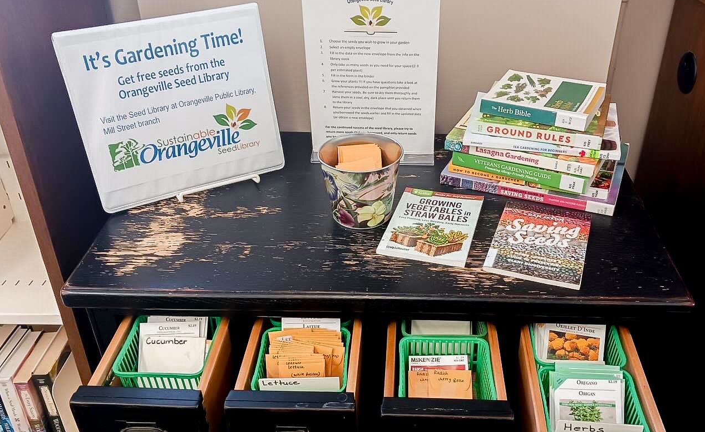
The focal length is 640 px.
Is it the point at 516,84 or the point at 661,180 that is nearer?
the point at 516,84

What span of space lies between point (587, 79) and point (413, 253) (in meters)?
0.61

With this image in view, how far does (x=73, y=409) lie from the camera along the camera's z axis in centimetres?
94

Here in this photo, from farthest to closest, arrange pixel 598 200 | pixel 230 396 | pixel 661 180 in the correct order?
pixel 661 180, pixel 598 200, pixel 230 396

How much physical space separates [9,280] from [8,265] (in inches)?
2.3

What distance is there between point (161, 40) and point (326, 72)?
0.30m

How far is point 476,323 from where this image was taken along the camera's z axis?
111cm

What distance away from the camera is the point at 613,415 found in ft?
3.07

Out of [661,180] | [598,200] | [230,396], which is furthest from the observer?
[661,180]

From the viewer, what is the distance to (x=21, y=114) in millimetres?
1012

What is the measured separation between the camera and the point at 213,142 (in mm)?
1199

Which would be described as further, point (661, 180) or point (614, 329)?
point (661, 180)

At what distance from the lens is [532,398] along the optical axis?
94 cm

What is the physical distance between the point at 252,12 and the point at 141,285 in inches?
20.1

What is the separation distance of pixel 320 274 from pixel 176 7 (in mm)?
708

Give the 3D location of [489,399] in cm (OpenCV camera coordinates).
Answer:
(20, 26, 91)

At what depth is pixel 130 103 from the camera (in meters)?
1.11

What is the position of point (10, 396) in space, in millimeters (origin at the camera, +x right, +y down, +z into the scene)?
(-664, 349, 1241)

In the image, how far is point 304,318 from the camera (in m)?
1.07

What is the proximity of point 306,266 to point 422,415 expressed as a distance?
0.29 meters

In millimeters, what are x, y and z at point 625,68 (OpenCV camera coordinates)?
(620, -335, 1455)

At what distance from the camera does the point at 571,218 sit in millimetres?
1105

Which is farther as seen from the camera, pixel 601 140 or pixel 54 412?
pixel 54 412
